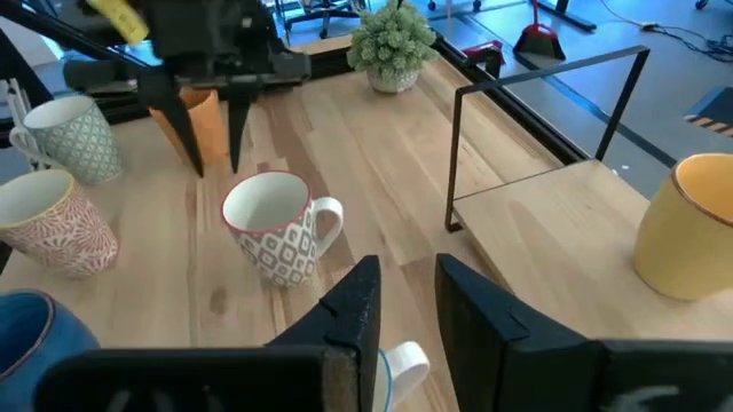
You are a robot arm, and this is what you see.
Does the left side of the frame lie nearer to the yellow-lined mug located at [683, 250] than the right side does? No.
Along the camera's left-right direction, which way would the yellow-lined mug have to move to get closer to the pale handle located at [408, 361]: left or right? Left.
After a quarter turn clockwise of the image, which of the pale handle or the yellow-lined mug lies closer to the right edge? The yellow-lined mug.
